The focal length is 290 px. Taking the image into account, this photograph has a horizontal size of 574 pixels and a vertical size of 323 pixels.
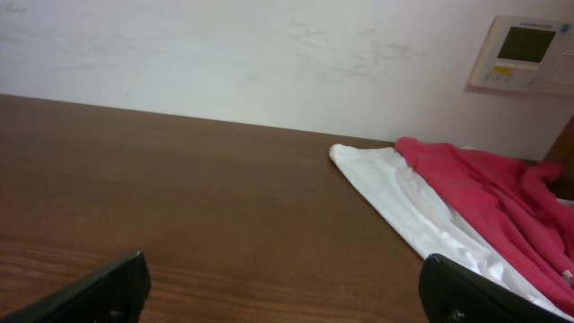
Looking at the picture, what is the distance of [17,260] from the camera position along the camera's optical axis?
0.915 ft

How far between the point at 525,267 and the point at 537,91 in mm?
394

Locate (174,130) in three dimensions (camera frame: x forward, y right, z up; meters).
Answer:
(0.567, -0.215, 0.058)

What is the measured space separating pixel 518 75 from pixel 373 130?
27.5 cm

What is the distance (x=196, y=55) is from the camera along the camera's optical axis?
0.57 m

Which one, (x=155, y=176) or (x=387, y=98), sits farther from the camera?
(x=387, y=98)

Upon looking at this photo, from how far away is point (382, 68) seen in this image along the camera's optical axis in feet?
1.85

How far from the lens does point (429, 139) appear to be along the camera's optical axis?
0.63 m

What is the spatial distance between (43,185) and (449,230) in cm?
53.7

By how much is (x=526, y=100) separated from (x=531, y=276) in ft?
1.34

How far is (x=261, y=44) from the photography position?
554 millimetres

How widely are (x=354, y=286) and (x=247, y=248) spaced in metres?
0.12

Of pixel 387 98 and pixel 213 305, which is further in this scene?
pixel 387 98

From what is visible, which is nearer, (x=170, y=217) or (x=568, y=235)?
(x=170, y=217)

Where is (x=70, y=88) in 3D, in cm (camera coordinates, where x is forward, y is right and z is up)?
(61.5, -45.7, 15.4)

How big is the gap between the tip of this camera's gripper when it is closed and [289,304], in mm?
203

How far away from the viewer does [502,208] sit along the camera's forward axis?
1.471 ft

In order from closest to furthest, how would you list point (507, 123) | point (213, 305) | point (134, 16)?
point (213, 305) < point (134, 16) < point (507, 123)

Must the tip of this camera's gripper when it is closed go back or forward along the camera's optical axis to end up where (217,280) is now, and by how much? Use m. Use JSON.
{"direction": "forward", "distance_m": 0.191}

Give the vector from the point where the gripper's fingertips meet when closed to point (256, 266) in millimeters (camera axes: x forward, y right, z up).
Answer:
(210, -30, -77)

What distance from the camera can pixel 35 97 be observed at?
0.63 meters

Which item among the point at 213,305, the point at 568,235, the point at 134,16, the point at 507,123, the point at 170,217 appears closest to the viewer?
the point at 213,305

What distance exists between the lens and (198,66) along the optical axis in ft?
1.90

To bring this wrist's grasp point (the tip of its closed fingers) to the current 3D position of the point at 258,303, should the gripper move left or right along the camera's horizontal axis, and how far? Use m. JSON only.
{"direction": "left", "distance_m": 0.024}

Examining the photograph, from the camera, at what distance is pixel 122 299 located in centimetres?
8.0

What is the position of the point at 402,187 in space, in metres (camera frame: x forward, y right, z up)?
(0.459, 0.186, -0.044)

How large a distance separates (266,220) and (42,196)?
0.933 ft
